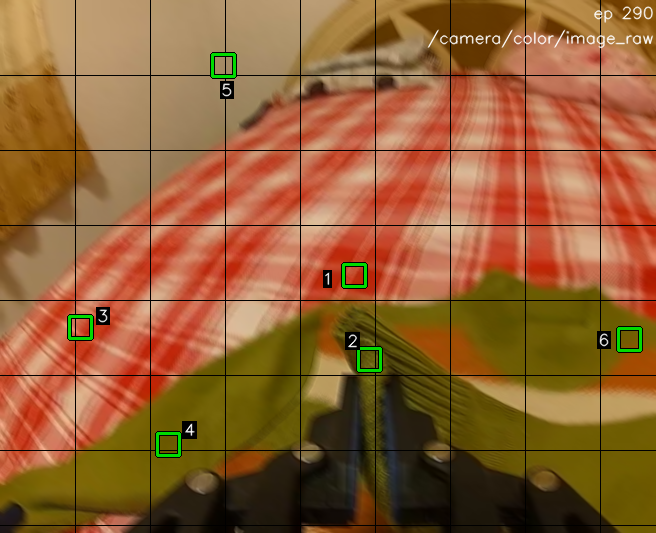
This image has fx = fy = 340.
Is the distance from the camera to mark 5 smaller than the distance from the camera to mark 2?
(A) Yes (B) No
(B)
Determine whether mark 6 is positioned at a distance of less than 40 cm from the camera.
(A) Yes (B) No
(A)
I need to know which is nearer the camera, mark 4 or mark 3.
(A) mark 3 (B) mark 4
(B)
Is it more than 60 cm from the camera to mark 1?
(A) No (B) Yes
(A)
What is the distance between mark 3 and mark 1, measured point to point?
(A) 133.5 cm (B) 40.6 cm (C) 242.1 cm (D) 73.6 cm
(B)
